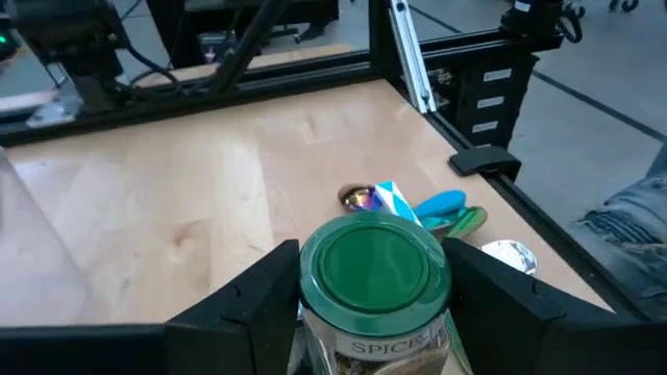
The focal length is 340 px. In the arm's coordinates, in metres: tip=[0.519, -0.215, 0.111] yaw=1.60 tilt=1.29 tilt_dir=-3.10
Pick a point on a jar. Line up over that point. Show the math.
Jar: at (372, 265)
Where the gripper would land: (367, 249)
Error right in the image ≈ 0.001 m
Error up in the image ≈ -0.015 m
Image right, in the arm's axes = (cos(yaw), sin(yaw)) = (cos(1.60), sin(1.60)) = (-0.029, 1.000)
Image up, in the arm's axes = (-sin(yaw), cos(yaw)) = (-1.000, -0.029)
Move = error right × image right + error up × image up = 0.001 × (-0.029, 1.000) + (-0.015) × (-1.000, -0.029) = (0.015, 0.001) m
Target = tip + move = (0.519, -0.215) + (0.015, 0.001) = (0.534, -0.214) m
Length of the move = √(0.015² + 0.001²) = 0.015 m
Lined up before the move (within 0.02 m)? 0.015 < 0.02, so yes
